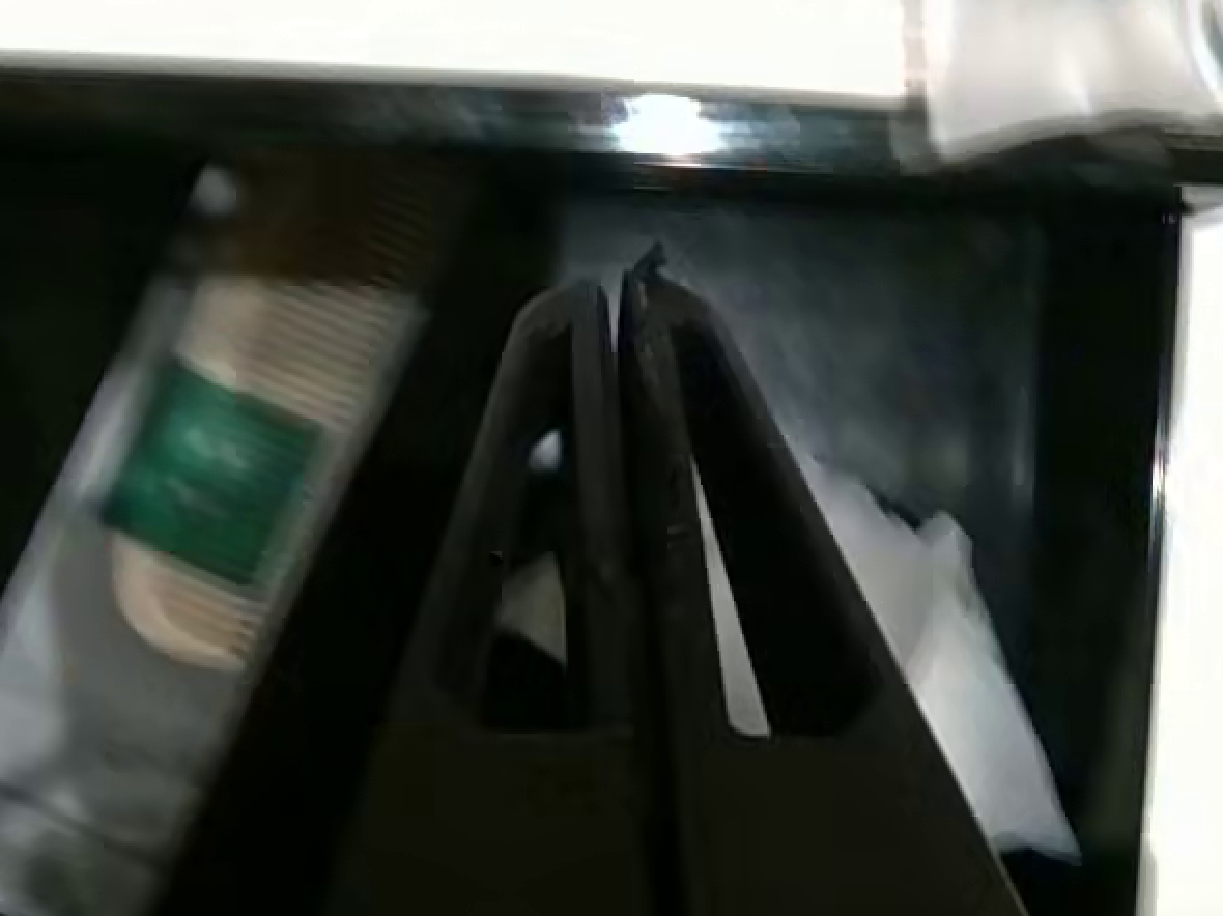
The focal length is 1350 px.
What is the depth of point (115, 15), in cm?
16.3
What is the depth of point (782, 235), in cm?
21.0
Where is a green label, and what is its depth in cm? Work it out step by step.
Pixel: (220, 459)
Opposite edges: (173, 559), (248, 397)
Size in the image = √((248 − 173)² + (559 − 397)²) = 179 px
Physical size ≈ 2.8 cm
Depth = focal length × physical size ÷ size in the image = 1350 × 2.8 ÷ 179 = 21.1 cm
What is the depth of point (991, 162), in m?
0.16
